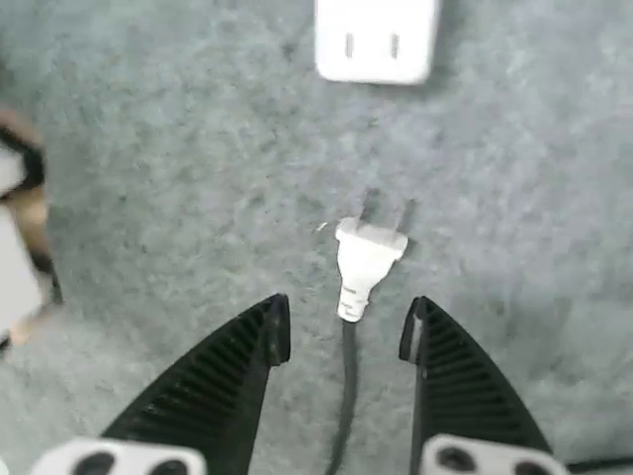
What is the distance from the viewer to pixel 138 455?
7.3 centimetres

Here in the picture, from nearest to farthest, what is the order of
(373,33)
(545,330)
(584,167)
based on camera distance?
(373,33) → (584,167) → (545,330)

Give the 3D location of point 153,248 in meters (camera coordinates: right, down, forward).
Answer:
(-0.071, 0.005, 0.185)

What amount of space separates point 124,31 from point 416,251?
0.415 ft

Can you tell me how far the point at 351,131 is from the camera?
150mm

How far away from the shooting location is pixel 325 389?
20.3cm

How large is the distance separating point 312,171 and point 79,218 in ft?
0.335

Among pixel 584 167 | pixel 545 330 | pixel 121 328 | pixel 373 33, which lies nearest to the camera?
pixel 373 33

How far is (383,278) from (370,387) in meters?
0.057

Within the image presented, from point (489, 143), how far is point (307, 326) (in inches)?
3.99

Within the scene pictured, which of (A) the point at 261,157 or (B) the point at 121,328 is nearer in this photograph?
(A) the point at 261,157

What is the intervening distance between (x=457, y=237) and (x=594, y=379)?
0.269 feet

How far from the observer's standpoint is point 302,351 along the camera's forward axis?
0.642ft

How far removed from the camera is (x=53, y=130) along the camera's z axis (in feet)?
0.562

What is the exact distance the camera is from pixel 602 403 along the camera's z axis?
7.06 inches

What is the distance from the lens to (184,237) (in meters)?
0.180

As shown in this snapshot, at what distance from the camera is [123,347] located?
215 millimetres

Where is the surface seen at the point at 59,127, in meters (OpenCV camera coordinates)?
(-0.101, -0.042, 0.170)

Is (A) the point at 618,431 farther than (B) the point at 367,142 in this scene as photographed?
Yes

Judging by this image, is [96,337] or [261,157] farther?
[96,337]

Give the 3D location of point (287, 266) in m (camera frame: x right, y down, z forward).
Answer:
(-0.015, 0.011, 0.177)

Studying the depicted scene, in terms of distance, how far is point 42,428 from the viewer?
25.9 centimetres

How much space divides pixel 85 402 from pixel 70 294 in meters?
0.072
